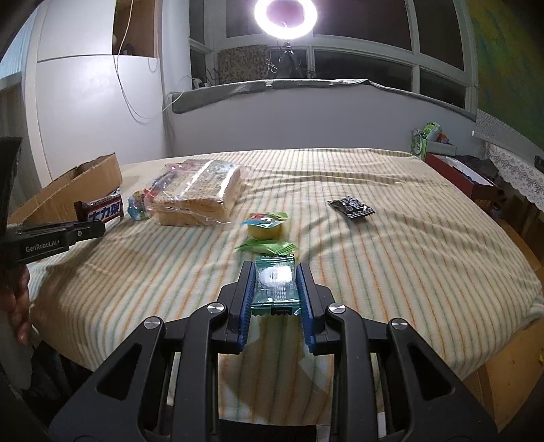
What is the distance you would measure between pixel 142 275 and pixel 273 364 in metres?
0.120

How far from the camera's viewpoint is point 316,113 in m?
0.729

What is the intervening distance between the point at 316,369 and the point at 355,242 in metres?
0.108

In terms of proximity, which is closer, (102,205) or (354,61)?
(102,205)

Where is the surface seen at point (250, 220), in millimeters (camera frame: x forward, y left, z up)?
(168, 18, -4)

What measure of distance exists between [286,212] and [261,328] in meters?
0.125

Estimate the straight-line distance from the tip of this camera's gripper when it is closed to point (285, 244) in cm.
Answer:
3.6

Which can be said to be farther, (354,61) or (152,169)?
(354,61)

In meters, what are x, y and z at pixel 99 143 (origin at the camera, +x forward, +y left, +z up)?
(0.436, 0.513, 0.211)

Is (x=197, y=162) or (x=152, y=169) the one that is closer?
(x=197, y=162)

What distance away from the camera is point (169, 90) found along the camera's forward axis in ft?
2.430

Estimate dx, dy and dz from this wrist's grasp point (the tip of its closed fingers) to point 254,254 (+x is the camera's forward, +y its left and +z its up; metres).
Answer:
(0.030, 0.015, 0.006)

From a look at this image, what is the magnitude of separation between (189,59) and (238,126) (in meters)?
0.592

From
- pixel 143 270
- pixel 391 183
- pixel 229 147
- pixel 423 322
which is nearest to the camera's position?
pixel 423 322

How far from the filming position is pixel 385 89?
2.098 ft

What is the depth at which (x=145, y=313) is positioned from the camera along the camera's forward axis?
110 mm

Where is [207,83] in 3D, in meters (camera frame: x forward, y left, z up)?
(1.189, 0.448, 0.904)

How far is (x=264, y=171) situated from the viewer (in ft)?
1.033

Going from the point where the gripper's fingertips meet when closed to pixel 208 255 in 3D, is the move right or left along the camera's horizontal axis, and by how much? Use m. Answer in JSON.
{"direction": "left", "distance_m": 0.052}

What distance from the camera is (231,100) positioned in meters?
0.725

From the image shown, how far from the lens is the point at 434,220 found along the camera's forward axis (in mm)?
173

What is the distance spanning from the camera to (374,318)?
0.104 m

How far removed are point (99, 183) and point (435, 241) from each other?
0.470 metres

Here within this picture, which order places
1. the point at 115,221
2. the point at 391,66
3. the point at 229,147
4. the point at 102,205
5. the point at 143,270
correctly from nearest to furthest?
1. the point at 143,270
2. the point at 102,205
3. the point at 115,221
4. the point at 229,147
5. the point at 391,66

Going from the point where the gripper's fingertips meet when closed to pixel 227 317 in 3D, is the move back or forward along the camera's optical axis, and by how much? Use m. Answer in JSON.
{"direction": "back", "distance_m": 0.055}

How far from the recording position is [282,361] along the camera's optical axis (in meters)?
0.089

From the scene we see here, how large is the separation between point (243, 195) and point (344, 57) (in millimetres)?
1534
